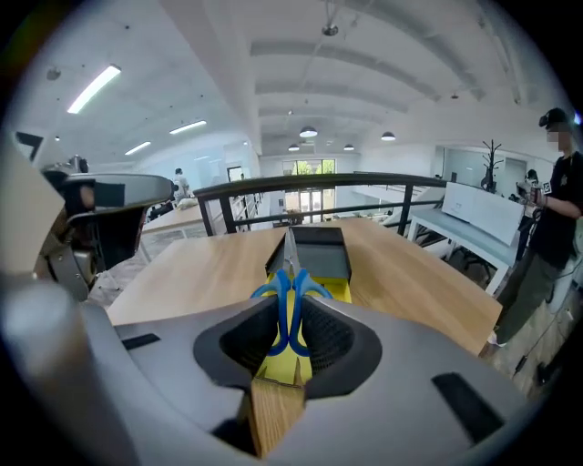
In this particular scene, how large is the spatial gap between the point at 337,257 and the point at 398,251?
0.281 m

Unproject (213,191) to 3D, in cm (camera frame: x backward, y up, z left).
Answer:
(-67.7, 21.3, 42.9)

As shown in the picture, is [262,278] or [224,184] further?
[224,184]

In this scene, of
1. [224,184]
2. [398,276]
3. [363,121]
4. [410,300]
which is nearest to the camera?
[410,300]

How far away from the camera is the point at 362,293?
301mm

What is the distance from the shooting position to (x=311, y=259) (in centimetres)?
37.1

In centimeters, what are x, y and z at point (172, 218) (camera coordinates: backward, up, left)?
(-111.6, 11.7, 119.3)

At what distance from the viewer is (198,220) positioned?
96.6 cm

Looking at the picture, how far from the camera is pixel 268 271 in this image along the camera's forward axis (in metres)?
0.319

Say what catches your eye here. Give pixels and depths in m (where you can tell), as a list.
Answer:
- black box [314, 251]: 0.402 m
- scissors [289, 308]

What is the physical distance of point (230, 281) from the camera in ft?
1.211

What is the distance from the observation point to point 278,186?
743mm

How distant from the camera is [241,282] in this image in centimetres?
36.6

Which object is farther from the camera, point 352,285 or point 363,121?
point 363,121

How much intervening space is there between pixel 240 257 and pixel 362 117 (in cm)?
663.7

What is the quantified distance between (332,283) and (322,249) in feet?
0.367

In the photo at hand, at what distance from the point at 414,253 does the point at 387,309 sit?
0.307 meters

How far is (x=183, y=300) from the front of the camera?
11.58 inches
